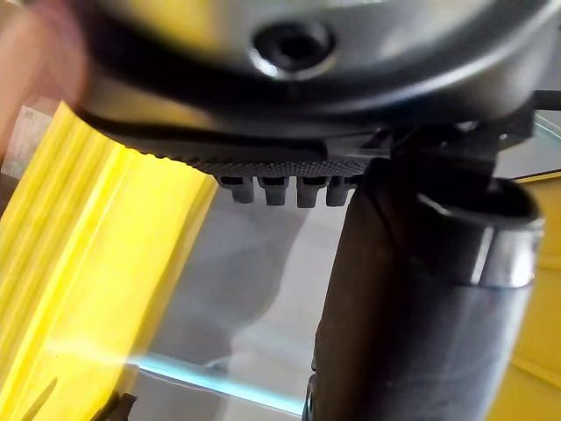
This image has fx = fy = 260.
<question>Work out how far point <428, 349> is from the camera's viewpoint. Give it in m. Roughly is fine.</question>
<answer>about 0.05 metres</answer>
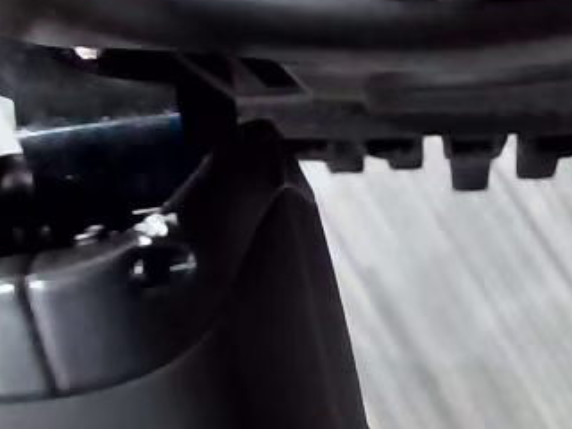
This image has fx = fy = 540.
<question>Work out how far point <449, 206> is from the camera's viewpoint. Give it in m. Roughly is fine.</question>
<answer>about 0.69 metres</answer>
